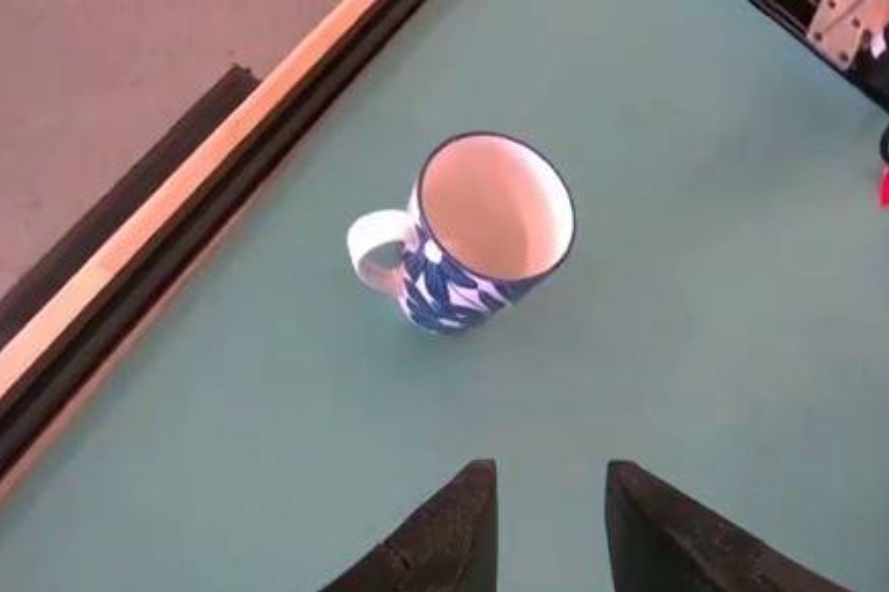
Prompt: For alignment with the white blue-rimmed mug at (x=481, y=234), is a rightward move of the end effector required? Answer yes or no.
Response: No.

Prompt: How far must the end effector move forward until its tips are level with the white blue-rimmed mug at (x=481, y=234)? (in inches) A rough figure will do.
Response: The along-axis distance from the fingertips to the white blue-rimmed mug at (x=481, y=234) works out to 9 in.

